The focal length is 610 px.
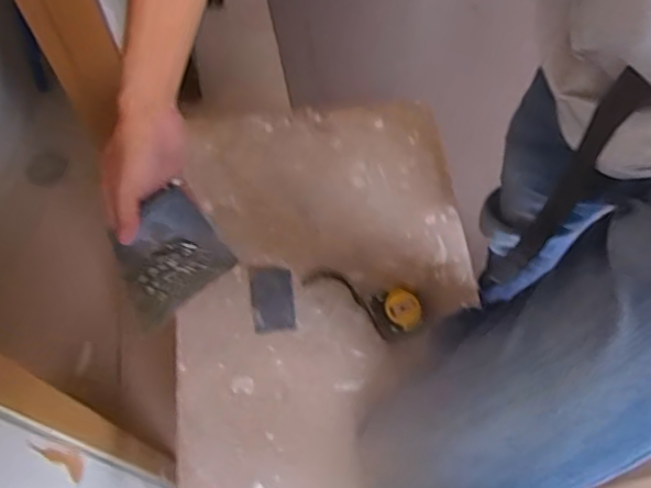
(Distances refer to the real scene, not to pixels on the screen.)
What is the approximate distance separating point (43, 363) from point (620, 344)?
1.27 metres

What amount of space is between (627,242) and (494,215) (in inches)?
14.19

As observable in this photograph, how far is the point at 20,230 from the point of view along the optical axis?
167.5 cm

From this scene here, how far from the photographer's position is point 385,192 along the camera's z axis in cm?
94.1

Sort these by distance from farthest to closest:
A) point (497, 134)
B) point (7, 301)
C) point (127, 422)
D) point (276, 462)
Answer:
point (497, 134)
point (127, 422)
point (7, 301)
point (276, 462)

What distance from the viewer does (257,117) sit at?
99.5cm

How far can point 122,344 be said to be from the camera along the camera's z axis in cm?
145.4

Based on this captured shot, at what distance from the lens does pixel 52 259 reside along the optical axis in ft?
4.34

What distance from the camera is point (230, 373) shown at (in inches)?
32.34

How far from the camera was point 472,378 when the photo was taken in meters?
0.36

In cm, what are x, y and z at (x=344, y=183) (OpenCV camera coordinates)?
(3.0, -9.5, 95.3)

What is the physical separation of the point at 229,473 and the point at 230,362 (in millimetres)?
140

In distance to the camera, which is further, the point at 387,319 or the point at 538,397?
the point at 387,319

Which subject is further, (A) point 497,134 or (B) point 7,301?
(A) point 497,134

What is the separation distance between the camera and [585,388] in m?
0.33

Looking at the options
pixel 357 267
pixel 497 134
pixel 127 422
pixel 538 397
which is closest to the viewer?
pixel 538 397

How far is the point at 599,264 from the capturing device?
38.5 centimetres

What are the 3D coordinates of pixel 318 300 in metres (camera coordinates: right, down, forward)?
(-0.010, 0.079, 0.860)

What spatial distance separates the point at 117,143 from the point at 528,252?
0.38 meters

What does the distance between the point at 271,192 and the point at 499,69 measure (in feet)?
4.44

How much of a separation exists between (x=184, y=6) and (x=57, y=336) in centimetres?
106.9

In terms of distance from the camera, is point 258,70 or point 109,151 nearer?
point 109,151

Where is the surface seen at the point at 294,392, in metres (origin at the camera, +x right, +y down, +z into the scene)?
(-0.041, 0.196, 0.810)
